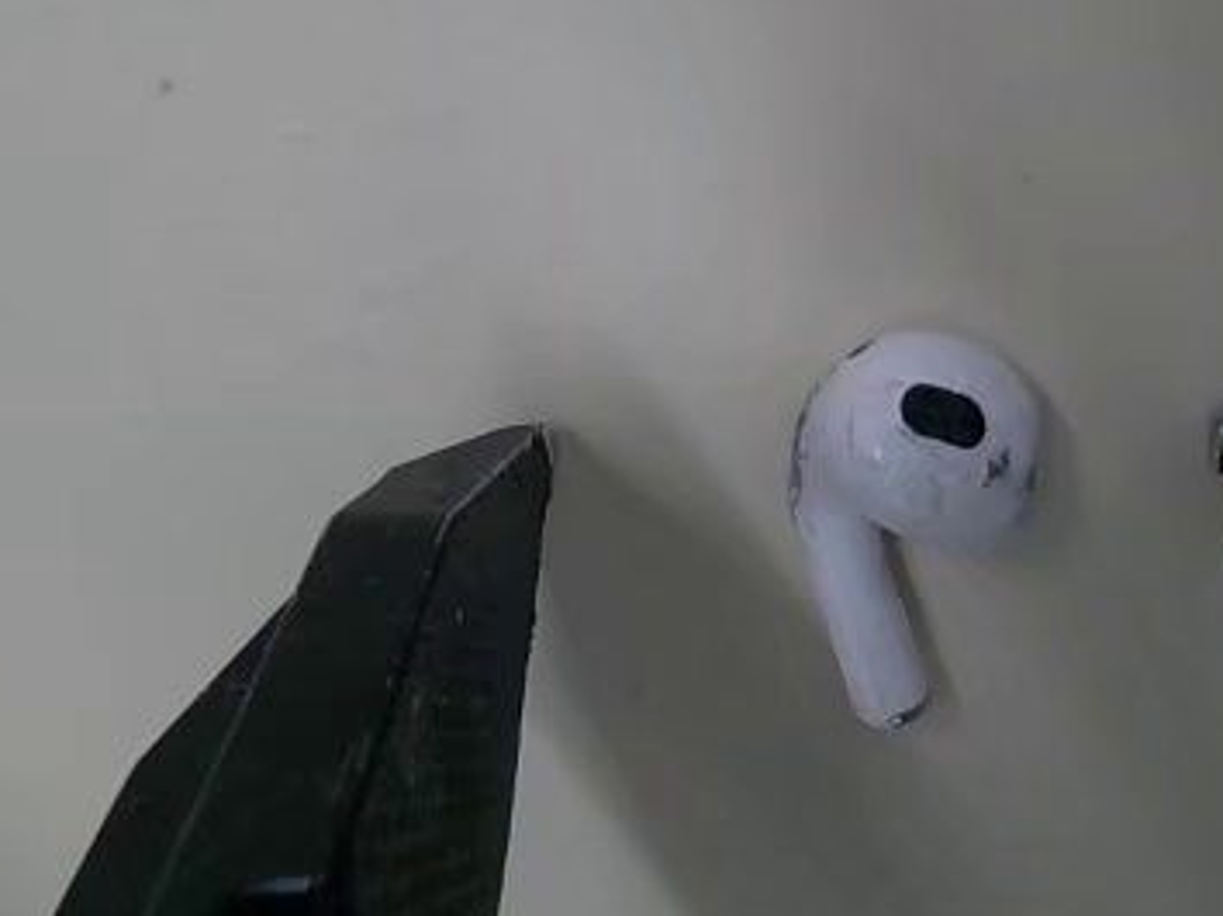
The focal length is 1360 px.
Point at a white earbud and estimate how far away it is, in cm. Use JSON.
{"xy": [903, 475], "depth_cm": 9.8}
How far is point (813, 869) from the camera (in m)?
0.109
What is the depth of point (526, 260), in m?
0.103
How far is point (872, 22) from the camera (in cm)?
9.8
